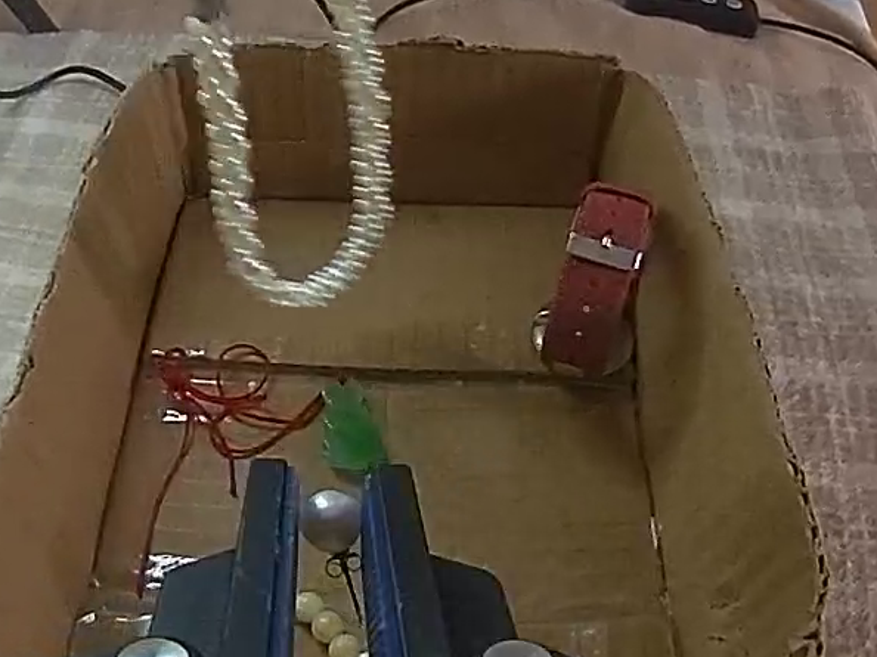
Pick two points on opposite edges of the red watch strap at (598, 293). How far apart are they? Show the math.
Actual size ≈ 5.2 cm
Edges: (573, 374), (630, 192)
Size in the image = √((630 - 573)² + (374 - 192)²) = 191 px
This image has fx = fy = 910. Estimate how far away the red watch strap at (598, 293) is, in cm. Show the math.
Distance = focal length · actual size / size in the image = 910 · 5.2 / 191 = 24.8 cm
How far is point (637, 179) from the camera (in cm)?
28.2
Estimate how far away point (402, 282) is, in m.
0.301
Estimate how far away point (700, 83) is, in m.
0.376
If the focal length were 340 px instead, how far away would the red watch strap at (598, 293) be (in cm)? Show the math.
Distance = focal length · actual size / size in the image = 340 · 5.2 / 191 = 9.3 cm
